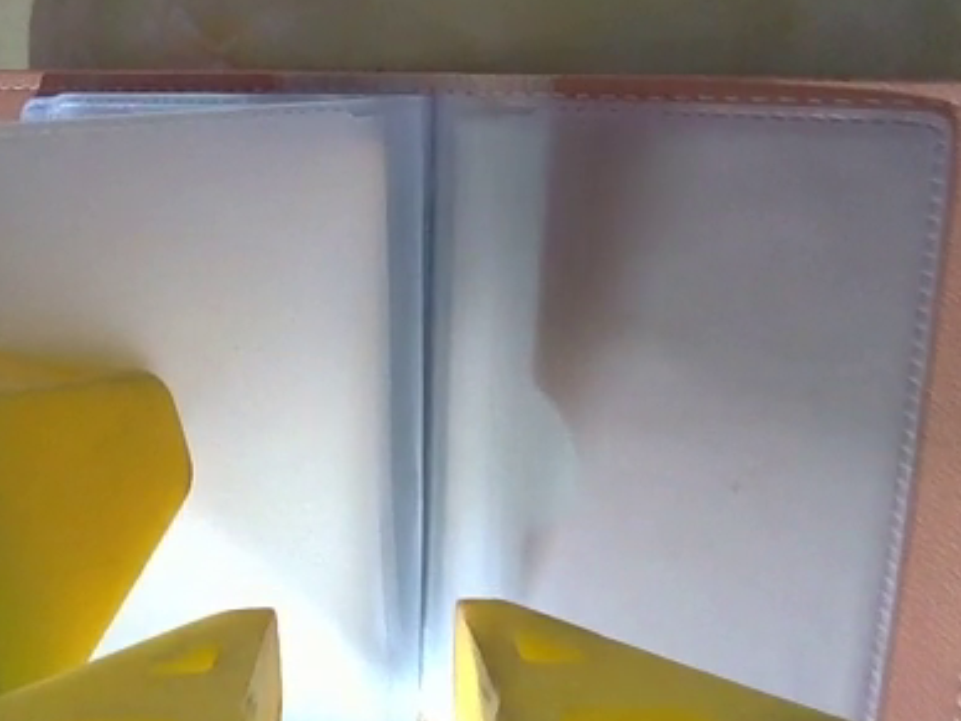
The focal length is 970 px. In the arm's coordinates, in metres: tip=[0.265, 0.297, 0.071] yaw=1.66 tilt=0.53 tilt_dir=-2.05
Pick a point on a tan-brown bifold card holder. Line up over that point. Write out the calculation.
Tan-brown bifold card holder: pixel (674, 365)
Going straight down, the gripper lands at: (510, 488)
Error right in the picture ≈ 0.021 m
Error up in the picture ≈ 0.019 m
Picture right, in the arm's axes = (cos(yaw), sin(yaw)) = (cos(1.66), sin(1.66)) = (-0.089, 0.996)
Picture up, in the arm's axes = (-sin(yaw), cos(yaw)) = (-0.996, -0.089)
Move = error right × picture right + error up × picture up = 0.021 × (-0.089, 0.996) + 0.019 × (-0.996, -0.089) = (-0.021, 0.019) m
Goal = tip + move = (0.265, 0.297) + (-0.021, 0.019) = (0.244, 0.316) m
Distance to move = √((-0.021)² + 0.019²) = 0.028 m
Lined up already (within 0.02 m)? 0.028 ≥ 0.02, so no
